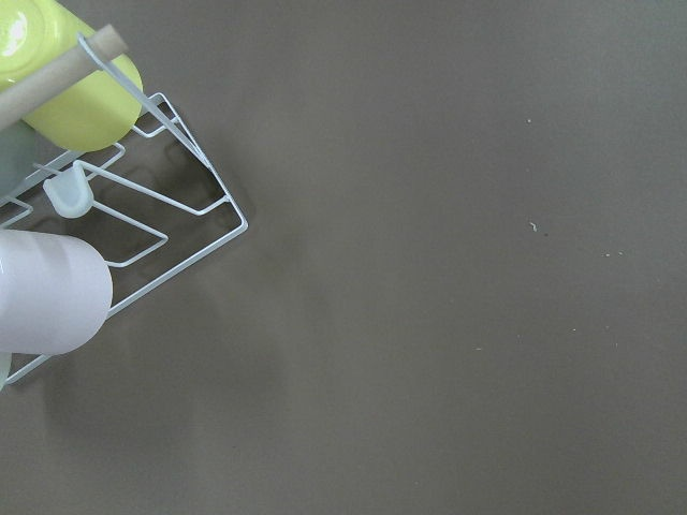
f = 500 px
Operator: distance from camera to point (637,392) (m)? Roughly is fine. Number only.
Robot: 0.37
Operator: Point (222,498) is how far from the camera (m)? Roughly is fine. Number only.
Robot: 0.37
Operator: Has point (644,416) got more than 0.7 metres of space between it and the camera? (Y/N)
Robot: N.
